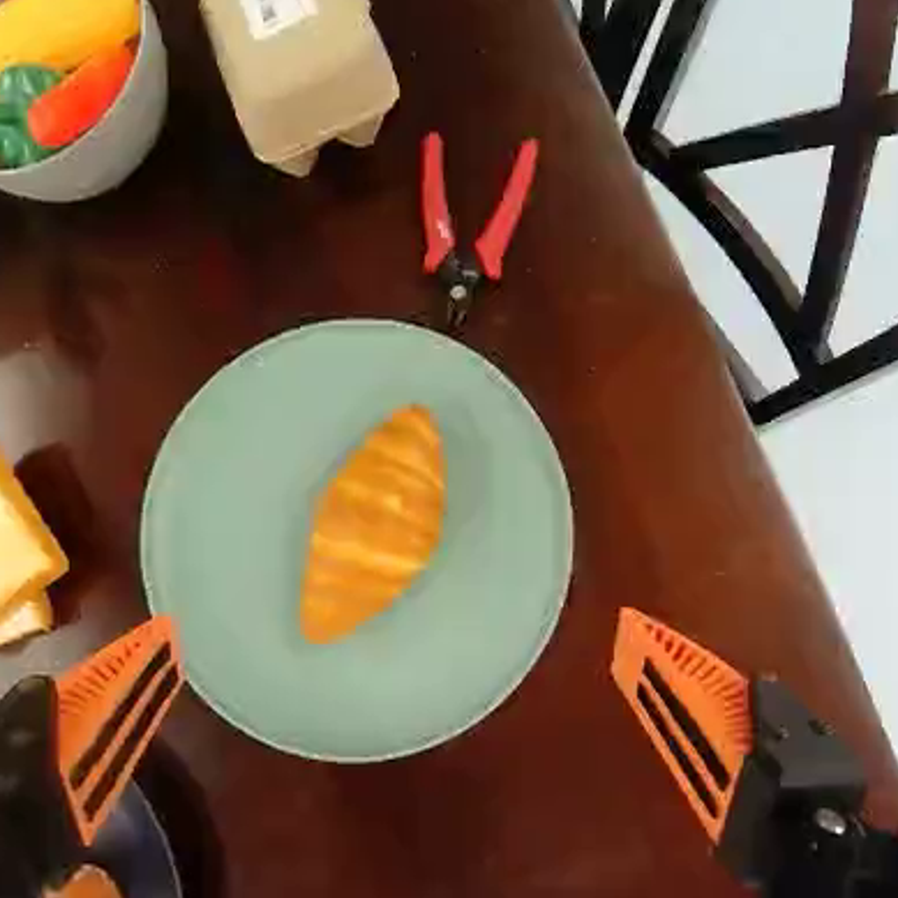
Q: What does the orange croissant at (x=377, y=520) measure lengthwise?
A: Around 11.6 centimetres
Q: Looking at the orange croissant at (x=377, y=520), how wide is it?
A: Around 6.6 centimetres
